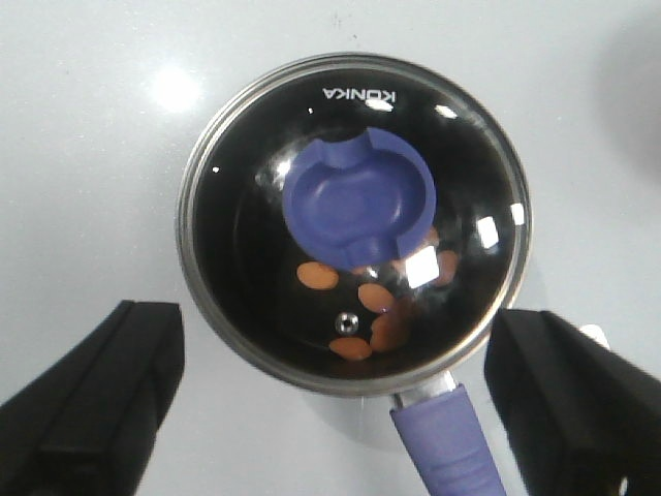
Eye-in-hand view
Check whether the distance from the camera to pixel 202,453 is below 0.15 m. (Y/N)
N
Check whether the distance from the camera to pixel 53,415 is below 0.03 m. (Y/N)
N
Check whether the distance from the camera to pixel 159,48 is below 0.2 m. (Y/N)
N
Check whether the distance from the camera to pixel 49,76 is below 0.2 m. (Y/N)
N
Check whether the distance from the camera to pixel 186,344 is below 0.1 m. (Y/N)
N
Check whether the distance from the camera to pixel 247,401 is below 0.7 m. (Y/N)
Y
